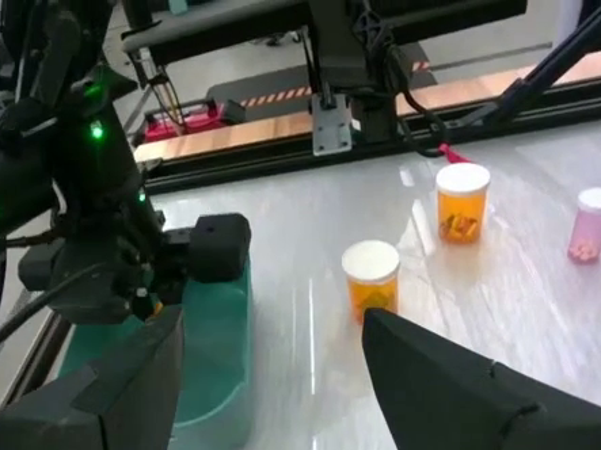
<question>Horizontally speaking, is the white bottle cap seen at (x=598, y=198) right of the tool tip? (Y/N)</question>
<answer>Y</answer>
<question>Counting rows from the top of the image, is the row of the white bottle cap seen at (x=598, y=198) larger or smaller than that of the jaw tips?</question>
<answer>smaller</answer>
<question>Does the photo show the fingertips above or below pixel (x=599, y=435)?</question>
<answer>above</answer>
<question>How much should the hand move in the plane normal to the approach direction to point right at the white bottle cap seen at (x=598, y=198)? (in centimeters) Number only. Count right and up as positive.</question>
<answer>[27.3, -2.4]</answer>
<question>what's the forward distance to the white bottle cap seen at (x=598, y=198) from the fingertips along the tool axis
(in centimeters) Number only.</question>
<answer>23.7</answer>
